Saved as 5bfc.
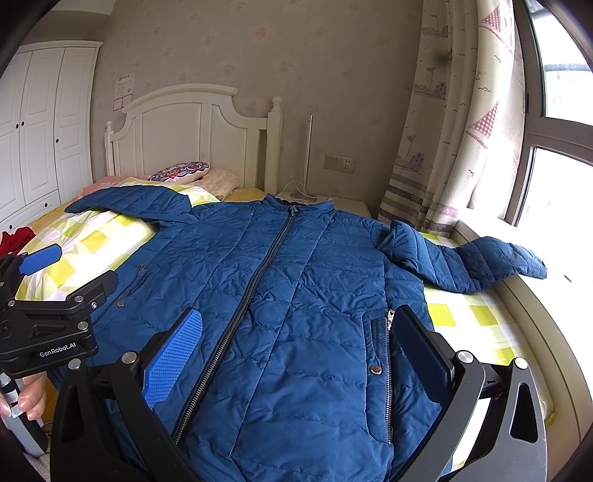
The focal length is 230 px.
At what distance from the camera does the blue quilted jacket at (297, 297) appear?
approximately 11.8 inches
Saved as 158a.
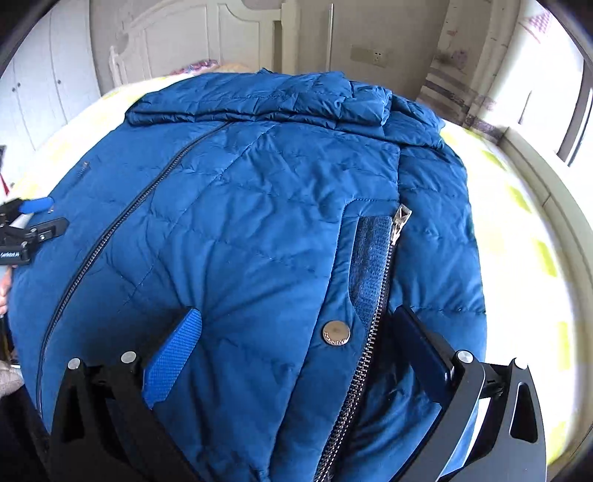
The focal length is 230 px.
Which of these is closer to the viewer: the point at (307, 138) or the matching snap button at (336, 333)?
the matching snap button at (336, 333)
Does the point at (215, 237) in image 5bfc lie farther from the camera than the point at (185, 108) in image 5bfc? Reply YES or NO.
NO
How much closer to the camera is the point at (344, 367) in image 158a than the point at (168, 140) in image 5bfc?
43.7 inches
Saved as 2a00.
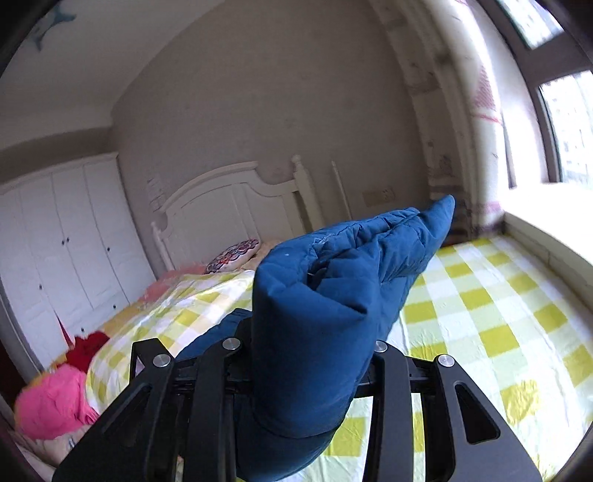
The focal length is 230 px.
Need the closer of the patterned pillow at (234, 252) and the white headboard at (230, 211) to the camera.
the patterned pillow
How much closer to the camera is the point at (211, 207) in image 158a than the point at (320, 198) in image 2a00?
45.0 inches
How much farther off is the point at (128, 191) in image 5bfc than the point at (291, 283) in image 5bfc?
approximately 6.6 inches
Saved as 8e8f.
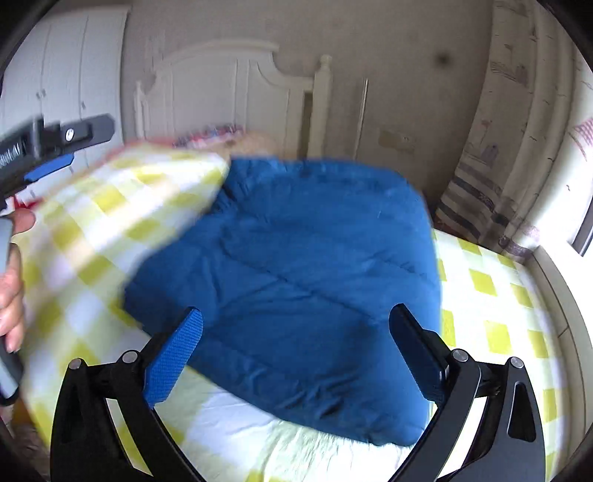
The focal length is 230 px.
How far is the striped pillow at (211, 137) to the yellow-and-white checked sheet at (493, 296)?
approximately 38.8 inches
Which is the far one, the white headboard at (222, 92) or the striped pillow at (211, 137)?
the white headboard
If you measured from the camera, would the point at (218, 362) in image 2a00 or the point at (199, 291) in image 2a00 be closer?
the point at (218, 362) in image 2a00
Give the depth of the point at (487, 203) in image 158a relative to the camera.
approximately 7.2 inches
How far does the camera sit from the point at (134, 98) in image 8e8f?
approximately 44.2 inches
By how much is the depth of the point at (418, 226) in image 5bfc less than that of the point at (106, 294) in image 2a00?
29.0 inches
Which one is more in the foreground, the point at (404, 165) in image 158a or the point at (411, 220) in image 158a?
the point at (411, 220) in image 158a
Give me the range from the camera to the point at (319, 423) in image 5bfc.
approximately 5.7 inches
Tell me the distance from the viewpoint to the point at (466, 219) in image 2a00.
approximately 27.4 inches
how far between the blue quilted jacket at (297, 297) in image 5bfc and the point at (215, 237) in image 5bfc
approximately 9.1 inches
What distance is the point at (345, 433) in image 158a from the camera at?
approximately 2.7 inches
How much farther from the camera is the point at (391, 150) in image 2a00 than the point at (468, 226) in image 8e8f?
16.2 inches
